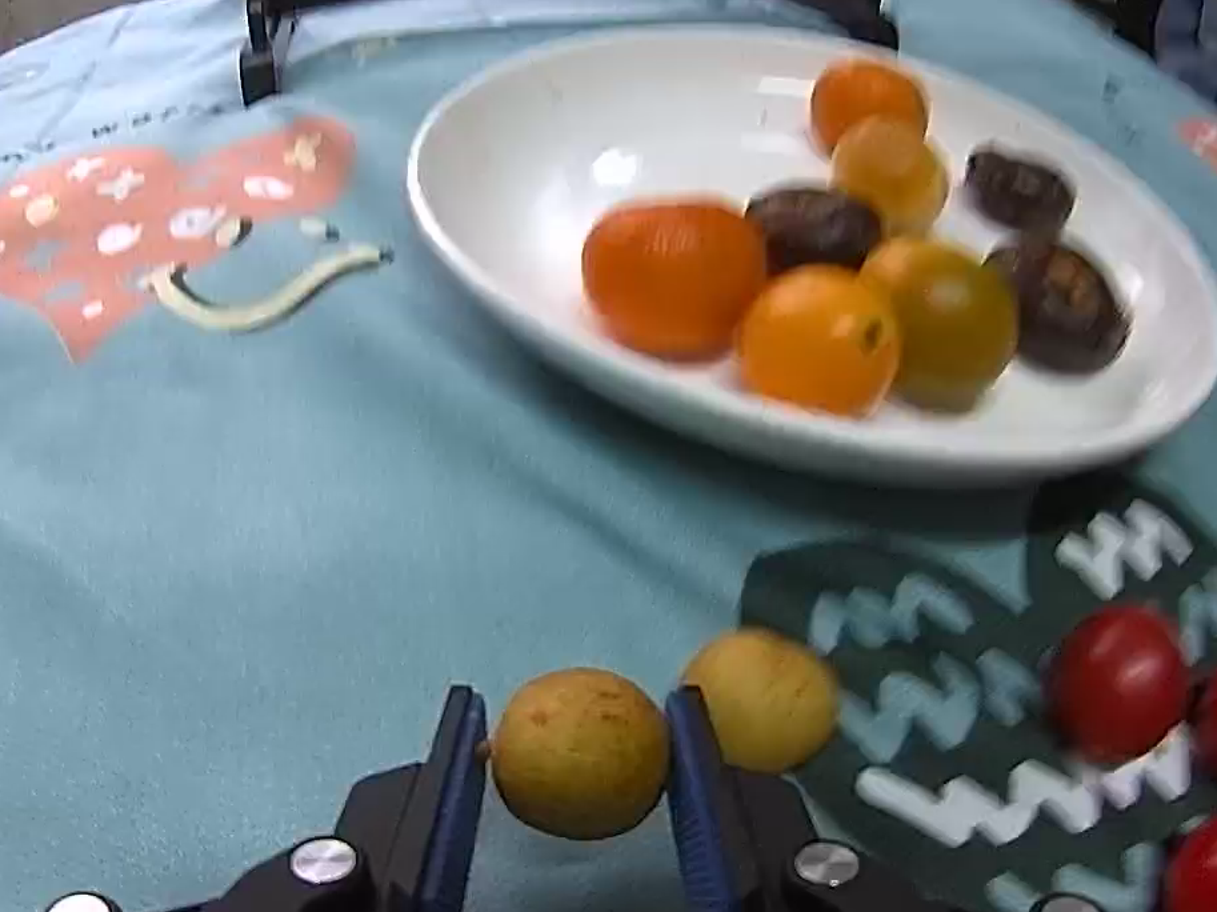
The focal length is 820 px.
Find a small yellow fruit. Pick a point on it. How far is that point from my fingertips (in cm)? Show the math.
Where the fingertips would meet: at (569, 712), depth ≈ 13.1 cm
Small yellow fruit: at (581, 739), depth ≈ 10.8 cm
Ahead = object depth - fingertip depth = 10.8 - 13.1 = -2.3 cm
Right of the fingertips ≈ 0.2 cm
Down from the fingertips ≈ -0.2 cm
Distance = sqrt(ahead^2 + right^2 + down^2) = sqrt((-2.3)^2 + 0.2^2 + (-0.2)^2) = 2.3 cm
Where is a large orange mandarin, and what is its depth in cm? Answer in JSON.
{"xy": [677, 276], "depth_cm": 17.9}
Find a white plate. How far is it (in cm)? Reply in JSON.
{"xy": [567, 131], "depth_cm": 27.8}
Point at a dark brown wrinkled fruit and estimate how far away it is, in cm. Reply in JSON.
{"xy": [811, 228], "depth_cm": 20.7}
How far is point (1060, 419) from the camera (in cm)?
18.9
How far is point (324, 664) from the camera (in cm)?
14.9
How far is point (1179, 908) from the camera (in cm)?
10.4
